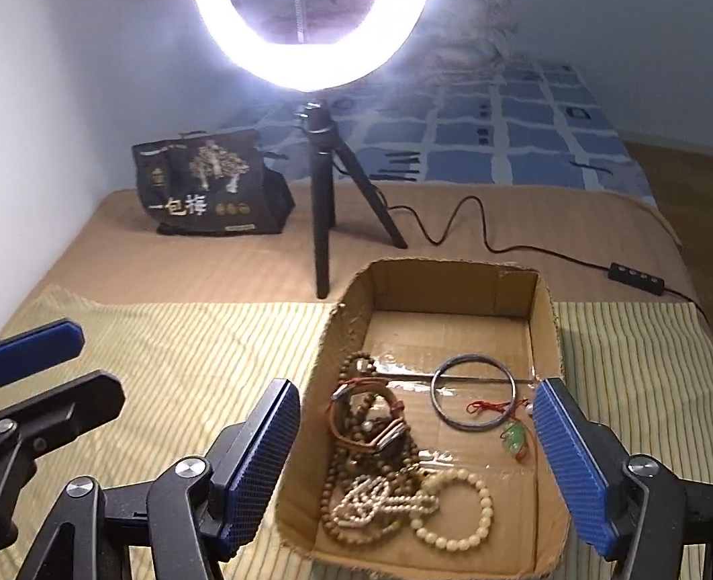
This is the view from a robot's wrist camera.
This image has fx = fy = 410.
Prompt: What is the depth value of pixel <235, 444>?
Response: The camera is 3.5 in from pixel <235, 444>.

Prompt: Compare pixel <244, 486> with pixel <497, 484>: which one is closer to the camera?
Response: Pixel <244, 486> is nearer the lens.

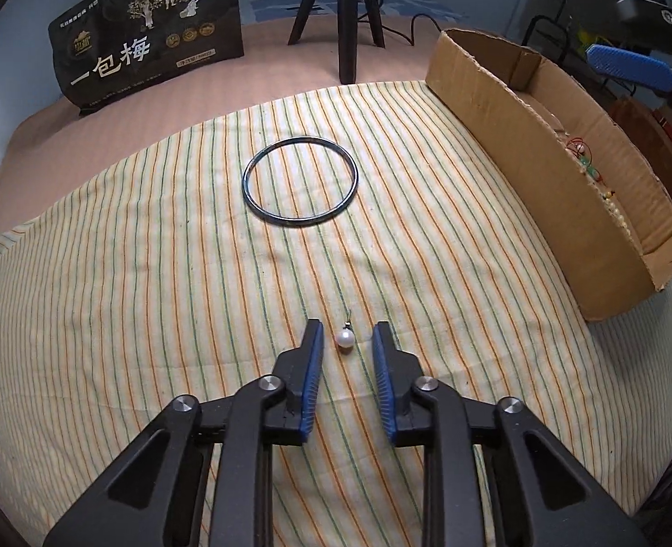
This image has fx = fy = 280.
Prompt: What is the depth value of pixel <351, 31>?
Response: The camera is 7.4 in from pixel <351, 31>.

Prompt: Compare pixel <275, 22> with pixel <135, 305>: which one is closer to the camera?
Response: Pixel <135, 305> is nearer the lens.

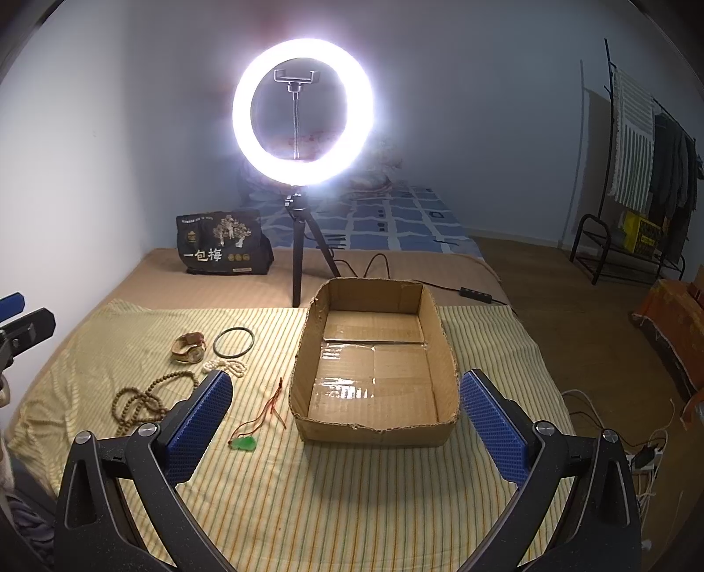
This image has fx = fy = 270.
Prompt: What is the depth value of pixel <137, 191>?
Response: The camera is 23.0 in from pixel <137, 191>.

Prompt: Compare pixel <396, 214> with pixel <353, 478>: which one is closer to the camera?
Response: Pixel <353, 478> is nearer the lens.

